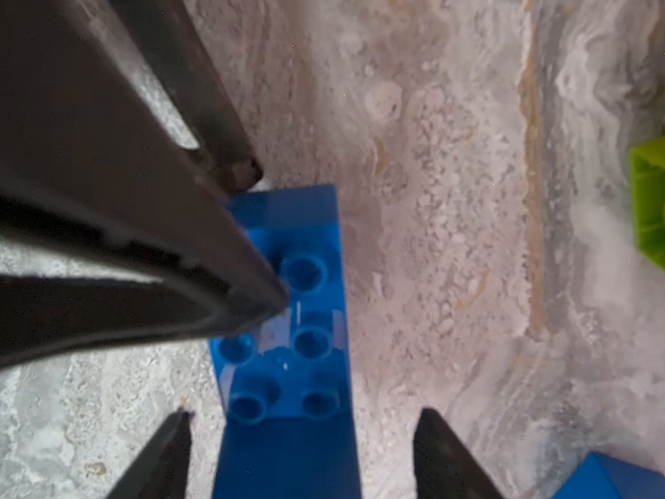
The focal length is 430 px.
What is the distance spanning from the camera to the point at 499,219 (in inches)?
5.08

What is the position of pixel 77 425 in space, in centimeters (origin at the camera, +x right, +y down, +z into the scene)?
(-9.8, 6.1, 16.4)

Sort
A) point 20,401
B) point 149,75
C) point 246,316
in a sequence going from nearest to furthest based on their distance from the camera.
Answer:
1. point 246,316
2. point 149,75
3. point 20,401

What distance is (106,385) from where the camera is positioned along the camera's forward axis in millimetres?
155

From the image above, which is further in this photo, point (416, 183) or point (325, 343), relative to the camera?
point (416, 183)

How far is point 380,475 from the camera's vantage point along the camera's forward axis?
0.180m

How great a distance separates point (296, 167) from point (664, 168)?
91 millimetres

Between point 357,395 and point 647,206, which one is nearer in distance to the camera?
point 647,206

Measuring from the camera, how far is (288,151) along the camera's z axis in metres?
0.116

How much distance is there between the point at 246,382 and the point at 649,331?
131 millimetres

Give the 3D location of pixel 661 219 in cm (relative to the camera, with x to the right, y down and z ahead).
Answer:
(9.1, -0.9, 12.7)

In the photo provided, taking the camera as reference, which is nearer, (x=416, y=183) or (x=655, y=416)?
(x=416, y=183)

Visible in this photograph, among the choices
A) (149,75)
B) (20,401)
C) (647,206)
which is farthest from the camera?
(20,401)

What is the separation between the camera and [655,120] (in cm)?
11.7

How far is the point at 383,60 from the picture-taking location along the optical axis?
10.6cm

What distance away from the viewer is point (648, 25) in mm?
105

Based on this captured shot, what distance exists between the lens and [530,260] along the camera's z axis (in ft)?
0.445

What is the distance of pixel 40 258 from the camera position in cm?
13.0

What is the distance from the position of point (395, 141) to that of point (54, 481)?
0.609 feet

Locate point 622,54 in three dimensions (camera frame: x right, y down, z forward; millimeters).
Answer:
(72, -46, 108)

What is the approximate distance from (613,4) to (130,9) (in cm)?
10.9

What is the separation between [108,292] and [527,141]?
0.107 m
